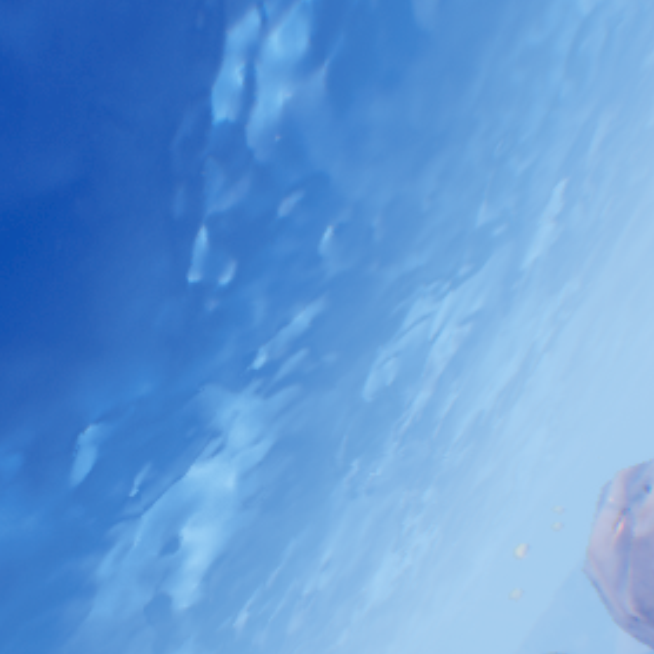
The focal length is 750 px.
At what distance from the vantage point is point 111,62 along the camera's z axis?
9797mm

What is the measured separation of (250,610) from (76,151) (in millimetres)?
17351

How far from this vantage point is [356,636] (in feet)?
124

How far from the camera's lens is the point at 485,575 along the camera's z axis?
2682 inches

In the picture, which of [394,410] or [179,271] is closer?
[179,271]

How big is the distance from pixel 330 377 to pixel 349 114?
695cm

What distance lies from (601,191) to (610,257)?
872cm

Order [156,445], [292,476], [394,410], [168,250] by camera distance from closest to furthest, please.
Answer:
[168,250] → [156,445] → [292,476] → [394,410]

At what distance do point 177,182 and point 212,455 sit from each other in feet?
22.2

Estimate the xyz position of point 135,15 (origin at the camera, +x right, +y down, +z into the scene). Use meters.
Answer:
(-2.44, -3.74, 9.86)

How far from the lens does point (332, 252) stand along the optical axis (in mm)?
16968

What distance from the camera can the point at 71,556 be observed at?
13.3m

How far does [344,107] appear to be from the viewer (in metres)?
14.9

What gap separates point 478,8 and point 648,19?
12.1m

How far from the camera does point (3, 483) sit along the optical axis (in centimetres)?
1092

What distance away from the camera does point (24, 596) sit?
41.2ft

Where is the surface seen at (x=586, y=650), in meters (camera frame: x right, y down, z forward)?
(12.67, 16.23, 38.46)

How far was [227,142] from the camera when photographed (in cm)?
1240

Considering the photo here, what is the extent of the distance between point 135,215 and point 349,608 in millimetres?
26815

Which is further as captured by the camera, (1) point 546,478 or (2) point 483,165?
(1) point 546,478

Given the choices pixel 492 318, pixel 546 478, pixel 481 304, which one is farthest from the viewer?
pixel 546 478

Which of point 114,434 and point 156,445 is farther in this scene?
point 156,445

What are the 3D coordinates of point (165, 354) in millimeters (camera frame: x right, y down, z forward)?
(-2886, 500, 13275)
